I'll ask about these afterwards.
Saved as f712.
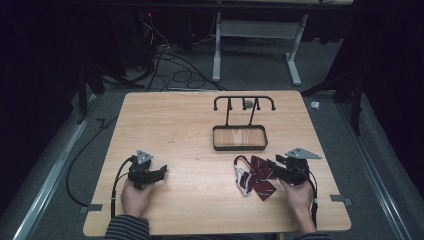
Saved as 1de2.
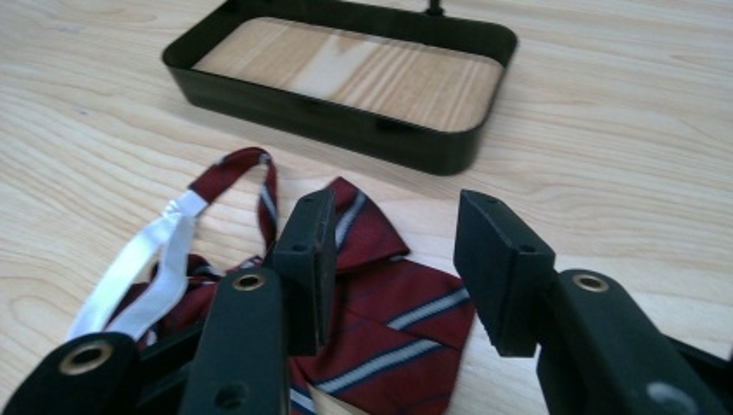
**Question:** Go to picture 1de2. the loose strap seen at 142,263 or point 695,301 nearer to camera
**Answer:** Point 695,301

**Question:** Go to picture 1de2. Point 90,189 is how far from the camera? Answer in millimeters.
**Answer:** Approximately 209 millimeters

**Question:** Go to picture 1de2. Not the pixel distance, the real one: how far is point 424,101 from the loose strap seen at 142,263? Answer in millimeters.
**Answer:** Approximately 166 millimeters

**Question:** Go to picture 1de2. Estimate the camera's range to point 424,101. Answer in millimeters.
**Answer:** Approximately 214 millimeters

